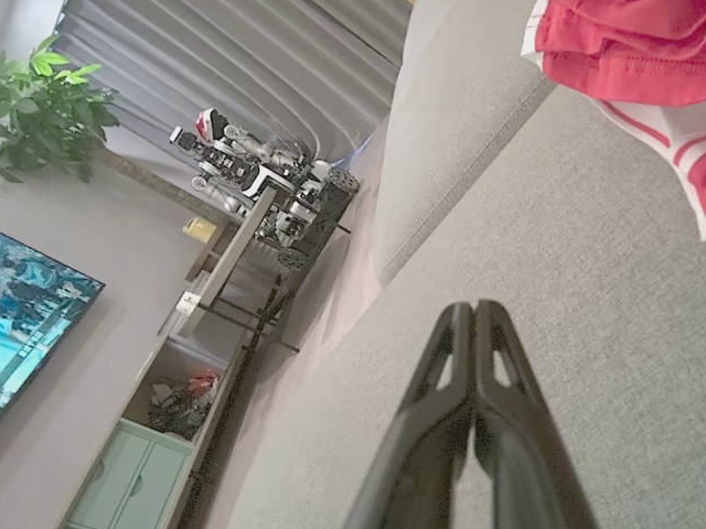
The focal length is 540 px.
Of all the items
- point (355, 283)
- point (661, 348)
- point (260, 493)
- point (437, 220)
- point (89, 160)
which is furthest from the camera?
point (89, 160)

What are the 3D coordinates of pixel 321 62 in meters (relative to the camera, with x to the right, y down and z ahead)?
(-0.205, -1.406, 3.917)

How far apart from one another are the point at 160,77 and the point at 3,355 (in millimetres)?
2239

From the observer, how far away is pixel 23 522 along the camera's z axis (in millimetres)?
2339

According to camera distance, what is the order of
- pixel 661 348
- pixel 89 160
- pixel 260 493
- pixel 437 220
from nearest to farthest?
pixel 661 348 → pixel 260 493 → pixel 437 220 → pixel 89 160

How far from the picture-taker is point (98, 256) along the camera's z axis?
3.344 metres

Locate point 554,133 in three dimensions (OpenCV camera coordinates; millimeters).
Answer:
(148, -98, 385)

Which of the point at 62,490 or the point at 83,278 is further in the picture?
the point at 83,278

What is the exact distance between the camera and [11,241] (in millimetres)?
3088

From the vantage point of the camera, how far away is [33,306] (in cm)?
291.7

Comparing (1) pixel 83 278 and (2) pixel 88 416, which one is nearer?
(2) pixel 88 416

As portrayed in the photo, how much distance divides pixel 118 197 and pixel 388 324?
3.559 meters

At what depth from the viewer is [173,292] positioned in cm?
344.1

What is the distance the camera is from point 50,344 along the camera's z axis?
9.291 feet

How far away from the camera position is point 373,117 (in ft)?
13.370

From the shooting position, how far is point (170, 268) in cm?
355.1

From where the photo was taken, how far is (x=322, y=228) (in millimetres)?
3177

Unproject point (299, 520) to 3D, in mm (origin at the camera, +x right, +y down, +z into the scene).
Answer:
(-42, 206, 450)

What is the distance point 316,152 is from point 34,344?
7.432 feet

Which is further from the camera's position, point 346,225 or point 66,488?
point 346,225

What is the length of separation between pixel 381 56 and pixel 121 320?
232.1 centimetres

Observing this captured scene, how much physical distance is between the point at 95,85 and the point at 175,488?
97.64 inches

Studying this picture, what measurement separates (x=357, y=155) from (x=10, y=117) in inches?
79.90
